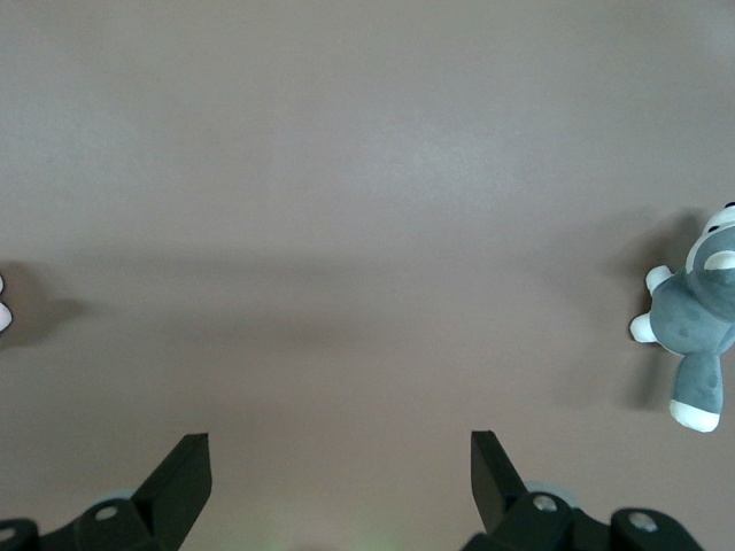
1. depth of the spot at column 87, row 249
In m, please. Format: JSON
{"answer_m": 0.604}
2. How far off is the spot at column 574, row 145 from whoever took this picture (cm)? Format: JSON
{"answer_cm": 57.6}
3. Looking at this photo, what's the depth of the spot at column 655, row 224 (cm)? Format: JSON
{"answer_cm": 59.2}
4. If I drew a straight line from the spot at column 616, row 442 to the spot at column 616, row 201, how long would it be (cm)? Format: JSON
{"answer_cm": 35.0}
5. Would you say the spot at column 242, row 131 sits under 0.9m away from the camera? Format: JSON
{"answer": true}
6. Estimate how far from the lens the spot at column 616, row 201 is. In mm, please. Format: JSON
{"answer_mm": 587}
